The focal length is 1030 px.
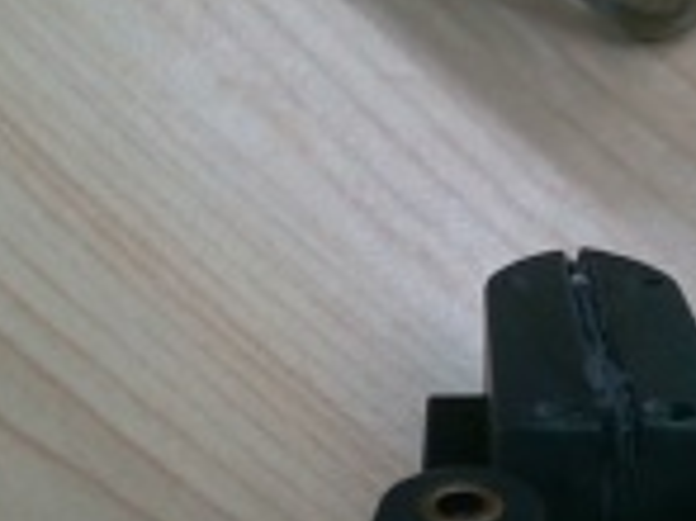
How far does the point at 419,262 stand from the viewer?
0.137 m

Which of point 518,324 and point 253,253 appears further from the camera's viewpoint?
point 253,253

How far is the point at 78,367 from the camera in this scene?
13.9 cm

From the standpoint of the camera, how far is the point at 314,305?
13.7cm

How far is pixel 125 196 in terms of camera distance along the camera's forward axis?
0.147 meters

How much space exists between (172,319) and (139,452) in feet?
0.058

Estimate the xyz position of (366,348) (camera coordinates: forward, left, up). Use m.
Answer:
(0.134, -0.003, -0.011)

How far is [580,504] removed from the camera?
74 millimetres

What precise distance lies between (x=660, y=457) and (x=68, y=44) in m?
0.115

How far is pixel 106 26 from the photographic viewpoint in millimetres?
158

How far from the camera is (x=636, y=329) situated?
0.086 metres

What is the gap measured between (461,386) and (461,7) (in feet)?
0.186

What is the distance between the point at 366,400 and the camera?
13.1 centimetres

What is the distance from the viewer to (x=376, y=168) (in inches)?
5.62

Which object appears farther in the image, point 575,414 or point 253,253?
point 253,253

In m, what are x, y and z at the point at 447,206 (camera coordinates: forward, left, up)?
(0.139, -0.014, 0.007)

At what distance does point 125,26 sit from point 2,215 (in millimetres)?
33

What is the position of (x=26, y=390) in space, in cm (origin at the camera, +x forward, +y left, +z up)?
(13.8, 4.1, -1.7)

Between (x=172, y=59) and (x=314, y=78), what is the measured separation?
0.069 feet

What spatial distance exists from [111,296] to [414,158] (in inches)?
1.75
